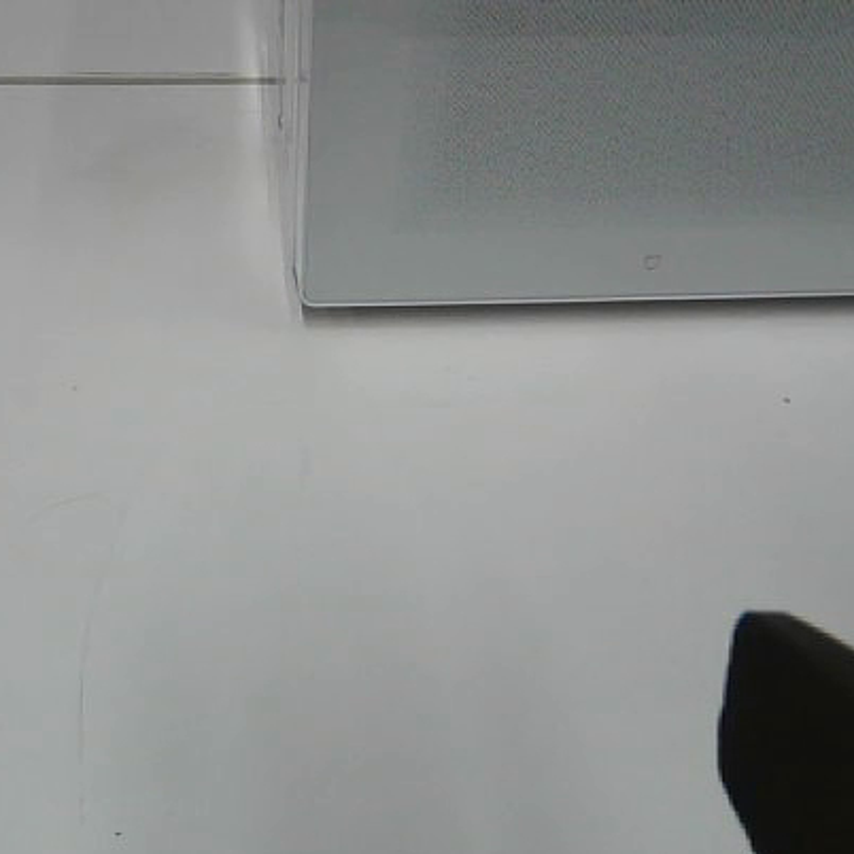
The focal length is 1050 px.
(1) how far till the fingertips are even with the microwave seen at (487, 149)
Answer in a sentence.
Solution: The fingertips would come level with the microwave seen at (487, 149) after a forward move of 15.6 inches.
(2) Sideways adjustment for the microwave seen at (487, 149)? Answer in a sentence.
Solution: With respect to the gripper tips, the lateral displacement of the microwave seen at (487, 149) is 3.4 inches right.
